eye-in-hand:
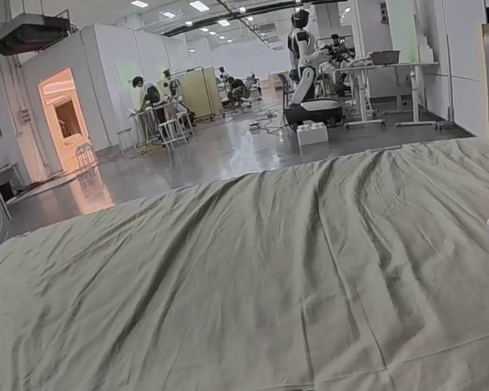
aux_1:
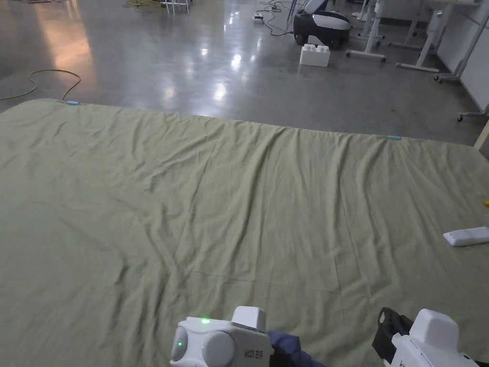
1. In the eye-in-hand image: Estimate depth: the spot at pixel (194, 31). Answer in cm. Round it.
696 centimetres
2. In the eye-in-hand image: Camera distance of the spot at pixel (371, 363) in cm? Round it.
28 centimetres
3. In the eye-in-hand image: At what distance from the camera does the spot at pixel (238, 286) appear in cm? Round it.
47 centimetres
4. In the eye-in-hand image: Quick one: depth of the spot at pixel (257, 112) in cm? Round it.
640 centimetres
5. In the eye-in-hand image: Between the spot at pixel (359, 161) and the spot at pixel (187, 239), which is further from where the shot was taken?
the spot at pixel (359, 161)
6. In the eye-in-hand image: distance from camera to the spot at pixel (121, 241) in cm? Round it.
77 centimetres
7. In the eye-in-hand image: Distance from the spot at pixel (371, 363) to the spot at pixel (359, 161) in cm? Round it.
69 centimetres
